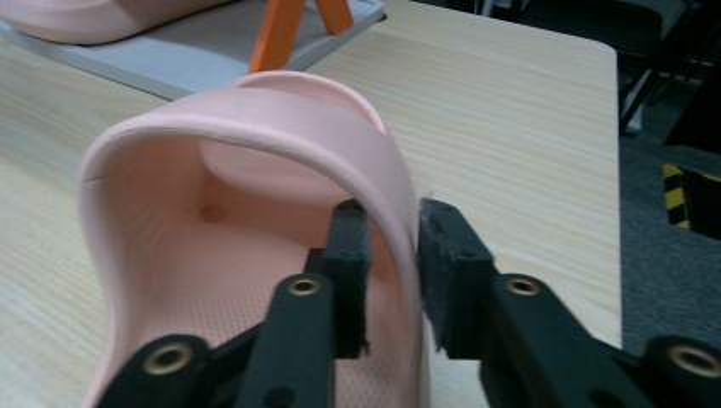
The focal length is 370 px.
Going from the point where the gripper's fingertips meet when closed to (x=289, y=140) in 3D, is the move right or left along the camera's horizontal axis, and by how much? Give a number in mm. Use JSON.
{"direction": "left", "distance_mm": 23}

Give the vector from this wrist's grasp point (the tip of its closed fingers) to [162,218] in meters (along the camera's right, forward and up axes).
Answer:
(-0.073, 0.008, 0.002)

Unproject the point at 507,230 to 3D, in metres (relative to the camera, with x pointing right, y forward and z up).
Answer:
(0.073, 0.181, -0.013)

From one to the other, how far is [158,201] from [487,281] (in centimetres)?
10.0

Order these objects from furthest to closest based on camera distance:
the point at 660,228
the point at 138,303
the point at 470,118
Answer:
the point at 660,228, the point at 470,118, the point at 138,303

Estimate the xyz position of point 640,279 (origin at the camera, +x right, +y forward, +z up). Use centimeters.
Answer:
(71.4, 93.4, -19.4)

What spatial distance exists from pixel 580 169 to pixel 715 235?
1.213 m

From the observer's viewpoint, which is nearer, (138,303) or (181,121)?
(181,121)

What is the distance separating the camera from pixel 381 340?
0.099 metres

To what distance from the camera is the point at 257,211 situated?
0.163 meters

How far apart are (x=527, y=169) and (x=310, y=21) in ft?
0.792

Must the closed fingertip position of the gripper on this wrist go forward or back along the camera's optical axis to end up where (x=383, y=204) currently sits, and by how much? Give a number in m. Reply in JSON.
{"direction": "back", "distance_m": 0.029}

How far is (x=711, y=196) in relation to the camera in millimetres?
1165

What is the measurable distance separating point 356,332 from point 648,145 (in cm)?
172.2

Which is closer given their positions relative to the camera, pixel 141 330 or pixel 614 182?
pixel 141 330

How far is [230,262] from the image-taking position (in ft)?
0.490

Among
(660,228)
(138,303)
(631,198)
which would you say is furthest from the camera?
(631,198)

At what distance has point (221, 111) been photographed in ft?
0.262

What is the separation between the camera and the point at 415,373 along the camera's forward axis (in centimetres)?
9.0

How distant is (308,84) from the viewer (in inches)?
7.33

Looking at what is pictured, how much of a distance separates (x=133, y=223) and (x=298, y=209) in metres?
0.072

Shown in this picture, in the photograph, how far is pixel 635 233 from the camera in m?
1.048

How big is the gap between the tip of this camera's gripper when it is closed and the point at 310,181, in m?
0.060

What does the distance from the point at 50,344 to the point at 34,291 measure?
0.088 feet

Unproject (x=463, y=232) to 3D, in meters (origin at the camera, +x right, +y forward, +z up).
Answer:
(0.023, 0.082, -0.006)

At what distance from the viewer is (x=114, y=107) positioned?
0.237 meters
